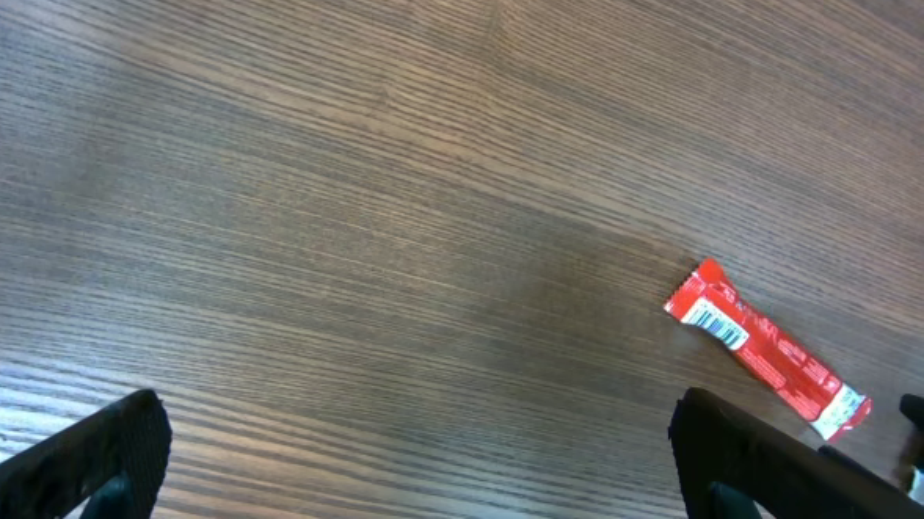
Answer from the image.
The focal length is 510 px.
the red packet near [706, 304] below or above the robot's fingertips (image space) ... above
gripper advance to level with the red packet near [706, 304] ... 14.9 cm
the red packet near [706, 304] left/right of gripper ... right
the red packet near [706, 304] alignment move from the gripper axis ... 14.7 cm right, then 7.4 cm down
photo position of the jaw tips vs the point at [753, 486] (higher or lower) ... higher
